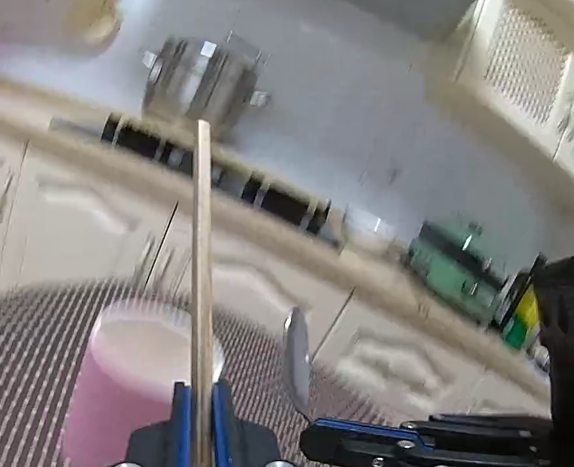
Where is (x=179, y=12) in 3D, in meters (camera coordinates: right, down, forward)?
(-0.334, -0.803, 1.255)

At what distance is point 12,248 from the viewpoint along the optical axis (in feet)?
2.753

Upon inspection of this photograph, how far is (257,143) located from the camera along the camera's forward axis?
1.341 meters

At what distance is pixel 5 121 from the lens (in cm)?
77.8

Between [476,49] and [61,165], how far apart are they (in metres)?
1.107

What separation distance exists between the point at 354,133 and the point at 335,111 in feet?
0.314

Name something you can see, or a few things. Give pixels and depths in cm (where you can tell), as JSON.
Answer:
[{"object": "steel stockpot", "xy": [207, 75], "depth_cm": 95.9}, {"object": "long pale wooden chopstick", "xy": [204, 259]}]

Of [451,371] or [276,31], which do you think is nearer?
[451,371]

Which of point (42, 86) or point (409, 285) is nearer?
point (409, 285)

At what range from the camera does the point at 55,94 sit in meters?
1.308

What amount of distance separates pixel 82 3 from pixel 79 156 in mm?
890

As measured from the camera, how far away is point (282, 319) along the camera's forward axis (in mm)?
852

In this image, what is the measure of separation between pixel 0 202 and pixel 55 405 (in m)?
0.806

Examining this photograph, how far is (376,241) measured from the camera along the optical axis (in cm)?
99.5

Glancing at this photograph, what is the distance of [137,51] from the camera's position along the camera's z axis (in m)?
1.285

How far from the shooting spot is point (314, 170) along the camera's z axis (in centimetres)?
135.0

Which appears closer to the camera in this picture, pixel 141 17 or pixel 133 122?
pixel 133 122

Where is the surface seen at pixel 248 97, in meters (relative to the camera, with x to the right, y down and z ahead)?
(-0.090, -0.369, 1.049)
